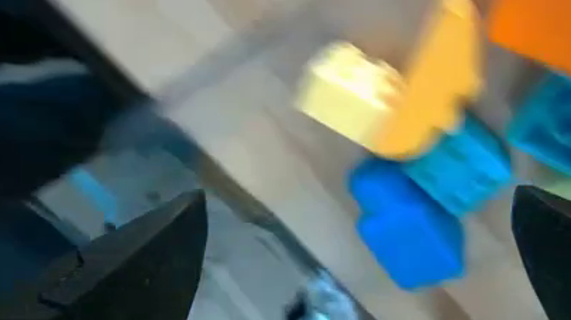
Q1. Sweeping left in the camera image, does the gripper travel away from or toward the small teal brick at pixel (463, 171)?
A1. Away from

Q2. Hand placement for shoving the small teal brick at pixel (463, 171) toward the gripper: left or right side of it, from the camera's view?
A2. Right

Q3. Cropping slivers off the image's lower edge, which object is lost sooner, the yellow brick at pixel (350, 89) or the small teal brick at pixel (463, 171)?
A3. The small teal brick

